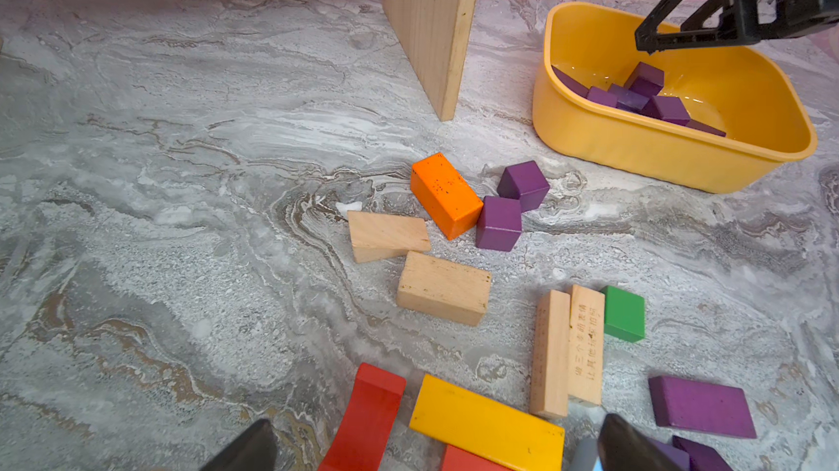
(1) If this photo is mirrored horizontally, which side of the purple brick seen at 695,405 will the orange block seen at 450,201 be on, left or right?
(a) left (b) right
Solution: (b) right
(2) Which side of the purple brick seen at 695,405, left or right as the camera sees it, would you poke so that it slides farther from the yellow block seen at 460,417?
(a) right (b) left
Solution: (b) left
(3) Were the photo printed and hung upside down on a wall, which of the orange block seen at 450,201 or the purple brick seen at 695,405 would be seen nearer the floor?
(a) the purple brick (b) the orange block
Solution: (b) the orange block
